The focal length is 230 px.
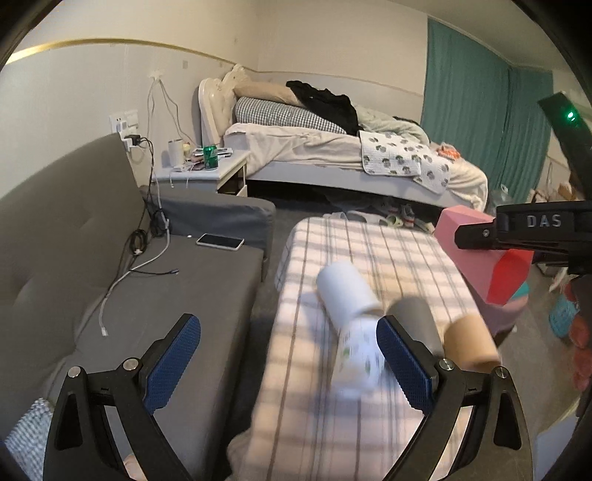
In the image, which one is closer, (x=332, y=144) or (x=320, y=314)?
(x=320, y=314)

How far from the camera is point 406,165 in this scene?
122.0cm

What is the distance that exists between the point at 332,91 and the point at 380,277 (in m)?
2.675

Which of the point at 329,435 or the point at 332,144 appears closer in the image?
the point at 329,435

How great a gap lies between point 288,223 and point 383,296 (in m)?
1.149

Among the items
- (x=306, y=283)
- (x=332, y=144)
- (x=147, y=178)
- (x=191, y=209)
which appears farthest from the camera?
(x=332, y=144)

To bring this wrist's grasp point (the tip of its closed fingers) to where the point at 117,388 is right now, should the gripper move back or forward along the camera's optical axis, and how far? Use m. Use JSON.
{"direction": "back", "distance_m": 0.082}

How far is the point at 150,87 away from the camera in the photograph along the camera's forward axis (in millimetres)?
708

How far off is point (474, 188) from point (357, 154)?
3.038ft

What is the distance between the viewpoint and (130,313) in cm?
51.0

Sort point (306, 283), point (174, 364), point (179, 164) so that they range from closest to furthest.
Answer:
point (174, 364)
point (306, 283)
point (179, 164)

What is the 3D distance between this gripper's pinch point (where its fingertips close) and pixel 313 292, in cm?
24.1

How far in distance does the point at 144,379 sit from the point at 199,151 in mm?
1362

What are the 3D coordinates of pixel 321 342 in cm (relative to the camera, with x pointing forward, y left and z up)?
(29.3, -4.6, -12.1)

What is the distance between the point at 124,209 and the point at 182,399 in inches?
24.71

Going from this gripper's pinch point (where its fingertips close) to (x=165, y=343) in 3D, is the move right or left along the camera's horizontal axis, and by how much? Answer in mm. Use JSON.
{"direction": "left", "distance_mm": 49}

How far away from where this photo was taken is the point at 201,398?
37.2cm

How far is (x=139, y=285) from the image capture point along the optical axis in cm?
59.2

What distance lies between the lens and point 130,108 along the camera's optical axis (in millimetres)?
645

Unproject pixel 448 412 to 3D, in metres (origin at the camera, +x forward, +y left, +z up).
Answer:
(0.041, -0.047, -0.046)

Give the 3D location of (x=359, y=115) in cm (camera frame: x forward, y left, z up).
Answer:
(155.9, -59.1, 113.4)

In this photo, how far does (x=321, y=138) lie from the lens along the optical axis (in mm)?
1266

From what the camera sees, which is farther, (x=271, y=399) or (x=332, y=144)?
(x=332, y=144)

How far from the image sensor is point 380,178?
1308mm

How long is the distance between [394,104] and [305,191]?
1.785m

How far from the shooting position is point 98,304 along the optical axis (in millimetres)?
509

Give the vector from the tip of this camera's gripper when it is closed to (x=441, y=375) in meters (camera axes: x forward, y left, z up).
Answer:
(-0.072, -0.055, -0.009)
